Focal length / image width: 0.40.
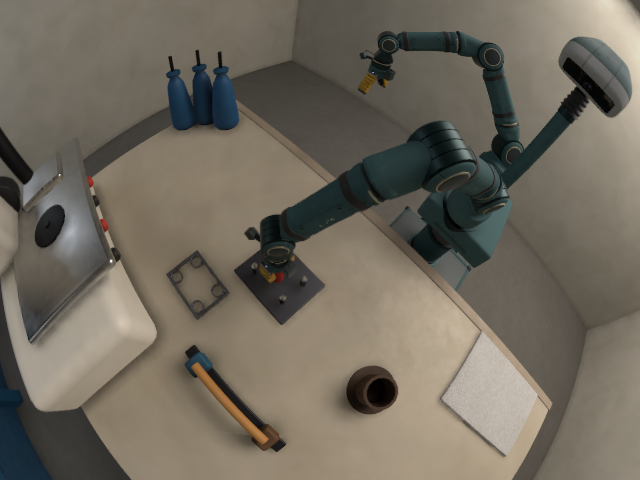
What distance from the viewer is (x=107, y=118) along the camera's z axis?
1.65 meters

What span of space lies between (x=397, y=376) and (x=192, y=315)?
634 millimetres

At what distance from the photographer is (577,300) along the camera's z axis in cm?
173.1

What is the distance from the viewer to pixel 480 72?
4.855ft

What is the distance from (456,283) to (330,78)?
2725 millimetres

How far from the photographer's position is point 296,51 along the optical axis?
106.31 inches

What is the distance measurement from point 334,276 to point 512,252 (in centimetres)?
214.7

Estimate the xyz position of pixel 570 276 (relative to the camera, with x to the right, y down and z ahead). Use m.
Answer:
(2.627, 0.383, 1.727)

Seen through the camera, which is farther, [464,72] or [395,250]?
[464,72]

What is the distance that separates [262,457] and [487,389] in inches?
30.22

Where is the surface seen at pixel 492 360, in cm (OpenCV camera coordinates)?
(62.9, 43.9, 70.6)

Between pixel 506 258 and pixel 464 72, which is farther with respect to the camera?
pixel 506 258

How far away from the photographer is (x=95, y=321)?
1.313 feet

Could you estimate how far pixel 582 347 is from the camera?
5.230 ft

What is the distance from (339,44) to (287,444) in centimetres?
323.1

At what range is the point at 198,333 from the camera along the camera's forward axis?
63.8 cm

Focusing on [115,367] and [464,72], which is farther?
[464,72]

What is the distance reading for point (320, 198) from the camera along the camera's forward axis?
16.08 inches

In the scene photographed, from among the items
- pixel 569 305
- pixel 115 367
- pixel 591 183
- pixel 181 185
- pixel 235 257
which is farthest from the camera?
pixel 569 305

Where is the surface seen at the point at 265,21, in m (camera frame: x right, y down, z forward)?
(-0.619, -2.482, 2.096)

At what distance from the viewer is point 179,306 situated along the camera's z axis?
2.167 feet

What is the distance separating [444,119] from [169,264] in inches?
96.52

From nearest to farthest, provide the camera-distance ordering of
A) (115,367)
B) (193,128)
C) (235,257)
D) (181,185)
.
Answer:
(115,367) → (235,257) → (181,185) → (193,128)
